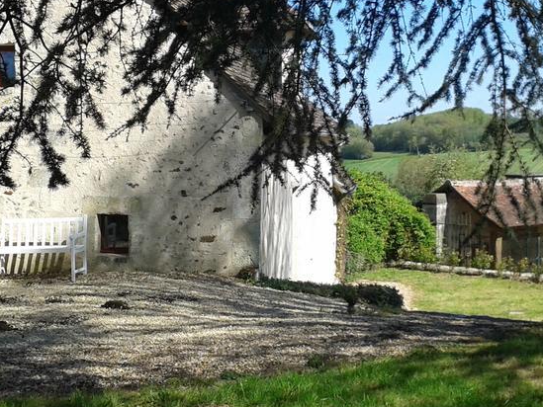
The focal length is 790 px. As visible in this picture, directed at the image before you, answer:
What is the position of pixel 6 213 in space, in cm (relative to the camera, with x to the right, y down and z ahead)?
(-422, 16, 1295)

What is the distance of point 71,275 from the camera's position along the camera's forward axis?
11.5 metres

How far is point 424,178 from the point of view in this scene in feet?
94.3

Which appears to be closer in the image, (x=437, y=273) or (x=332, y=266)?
(x=332, y=266)

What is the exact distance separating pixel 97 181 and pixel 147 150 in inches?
37.9

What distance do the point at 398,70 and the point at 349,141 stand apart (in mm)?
680

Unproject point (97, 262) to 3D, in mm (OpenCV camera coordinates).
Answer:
(-2741, 923, 12764)

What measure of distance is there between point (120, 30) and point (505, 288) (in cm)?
1542

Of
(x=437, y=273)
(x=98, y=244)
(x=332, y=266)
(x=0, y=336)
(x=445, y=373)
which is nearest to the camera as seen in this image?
(x=445, y=373)

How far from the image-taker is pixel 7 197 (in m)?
12.8

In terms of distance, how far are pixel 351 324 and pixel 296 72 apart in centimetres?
382

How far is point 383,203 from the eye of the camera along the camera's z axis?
22.3 meters

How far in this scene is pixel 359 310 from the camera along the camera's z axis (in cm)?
929

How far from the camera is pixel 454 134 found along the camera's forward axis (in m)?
6.31

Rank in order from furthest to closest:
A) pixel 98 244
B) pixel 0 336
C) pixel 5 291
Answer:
1. pixel 98 244
2. pixel 5 291
3. pixel 0 336

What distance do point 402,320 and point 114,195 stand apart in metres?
5.80

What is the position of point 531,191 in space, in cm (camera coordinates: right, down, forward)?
(159, -7, 470)

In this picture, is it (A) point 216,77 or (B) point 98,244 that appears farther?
(B) point 98,244

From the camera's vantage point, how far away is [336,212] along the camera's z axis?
16.3 metres

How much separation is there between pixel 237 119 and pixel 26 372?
6512 mm

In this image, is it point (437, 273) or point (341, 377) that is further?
point (437, 273)

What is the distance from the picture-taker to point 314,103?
16.7ft

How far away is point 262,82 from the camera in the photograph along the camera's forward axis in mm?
4511
